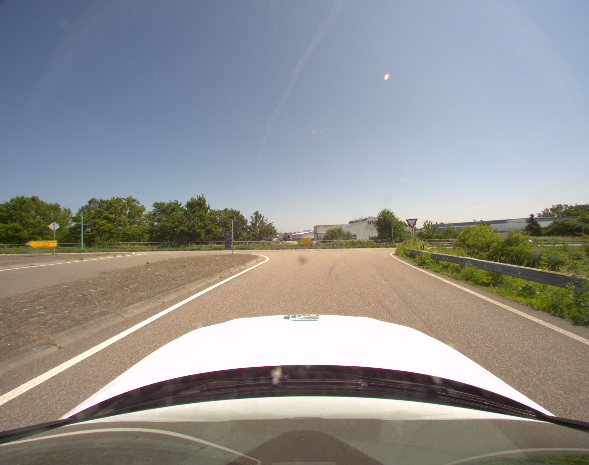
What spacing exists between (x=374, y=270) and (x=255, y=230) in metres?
30.7

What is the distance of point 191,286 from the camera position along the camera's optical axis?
6.36m

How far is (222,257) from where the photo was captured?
47.7 feet

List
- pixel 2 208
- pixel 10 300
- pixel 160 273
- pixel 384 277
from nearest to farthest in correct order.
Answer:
1. pixel 10 300
2. pixel 384 277
3. pixel 160 273
4. pixel 2 208

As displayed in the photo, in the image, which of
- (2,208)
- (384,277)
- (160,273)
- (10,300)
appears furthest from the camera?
(2,208)

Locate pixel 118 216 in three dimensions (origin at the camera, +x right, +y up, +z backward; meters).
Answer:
(-32.29, 2.54, -39.45)

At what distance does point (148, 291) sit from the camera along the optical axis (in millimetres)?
5719

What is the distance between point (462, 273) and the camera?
746 cm

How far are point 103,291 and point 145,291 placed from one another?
1.00 m

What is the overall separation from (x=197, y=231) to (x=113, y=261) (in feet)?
70.6

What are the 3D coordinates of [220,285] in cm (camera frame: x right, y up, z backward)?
(-243, -164, -680)

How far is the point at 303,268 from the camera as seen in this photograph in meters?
9.91

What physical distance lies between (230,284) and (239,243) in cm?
3163

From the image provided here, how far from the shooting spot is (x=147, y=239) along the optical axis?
3540 centimetres

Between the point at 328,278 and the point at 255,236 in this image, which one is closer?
the point at 328,278

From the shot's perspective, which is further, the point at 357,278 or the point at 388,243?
the point at 388,243

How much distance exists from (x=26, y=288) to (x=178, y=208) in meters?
36.0

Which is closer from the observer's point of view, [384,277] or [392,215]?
[384,277]

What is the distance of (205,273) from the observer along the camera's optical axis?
838 centimetres

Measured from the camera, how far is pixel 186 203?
37784 millimetres

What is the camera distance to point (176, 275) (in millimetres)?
7843

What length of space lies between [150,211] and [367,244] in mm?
39021

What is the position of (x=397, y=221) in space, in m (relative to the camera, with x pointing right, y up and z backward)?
(18.61, 1.76, -41.41)
